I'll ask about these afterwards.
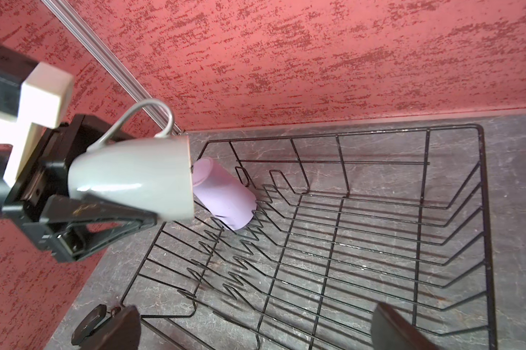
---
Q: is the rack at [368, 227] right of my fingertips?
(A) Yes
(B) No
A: A
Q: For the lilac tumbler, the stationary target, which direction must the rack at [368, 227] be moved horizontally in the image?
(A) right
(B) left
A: B
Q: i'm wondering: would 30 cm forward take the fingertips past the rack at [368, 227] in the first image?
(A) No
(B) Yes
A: B
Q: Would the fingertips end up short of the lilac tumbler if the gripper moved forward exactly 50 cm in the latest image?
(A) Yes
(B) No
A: B
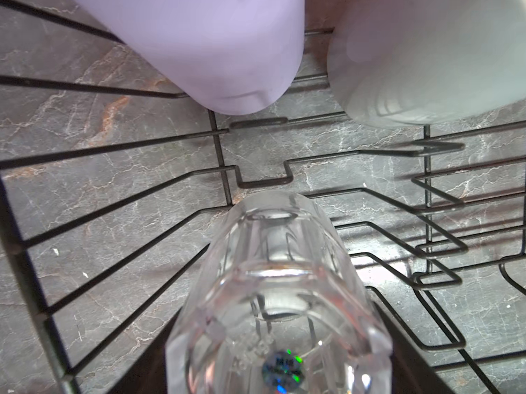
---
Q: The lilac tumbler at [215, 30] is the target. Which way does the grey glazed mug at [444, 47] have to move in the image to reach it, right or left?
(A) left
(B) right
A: A
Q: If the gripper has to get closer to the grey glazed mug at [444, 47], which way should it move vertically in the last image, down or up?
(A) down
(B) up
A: B
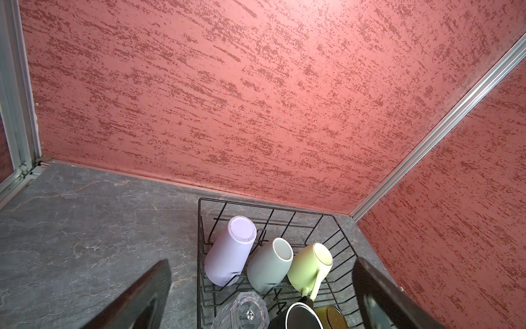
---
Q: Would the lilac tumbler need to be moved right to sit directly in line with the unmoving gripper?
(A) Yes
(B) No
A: A
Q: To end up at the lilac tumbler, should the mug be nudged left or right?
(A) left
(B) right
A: A
